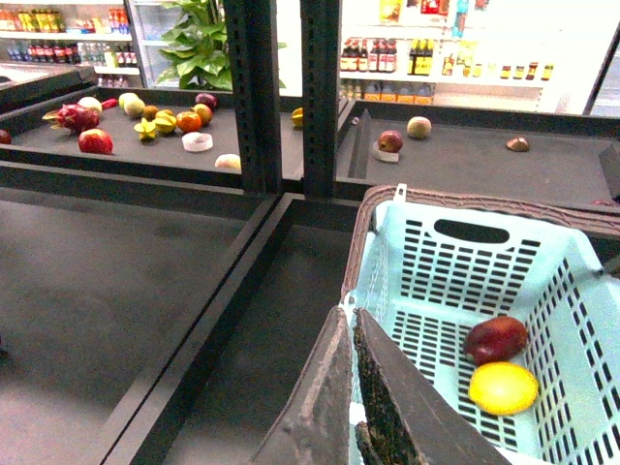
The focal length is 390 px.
Compare the depth of pixel (40, 121) and pixel (74, 399). Which is farther?
1. pixel (40, 121) 2. pixel (74, 399)
1
Is pixel (178, 340) farther from the camera than pixel (434, 281)?
1. No 2. Yes
1
So how far away from us is pixel (218, 409) in this picture?
1. 21.7 centimeters 2. 33.2 centimeters 3. 50.8 centimeters
3
What's the camera's distance to pixel (500, 350)?
1. 24.3 centimeters 2. 52.6 centimeters
2
Distance of pixel (179, 331) from the lens?
1. 55.2 centimeters 2. 108.6 centimeters
1
Calculate the distance from pixel (218, 409) to pixel (500, 350).
1. 38.9 centimeters 2. 78.4 centimeters
1
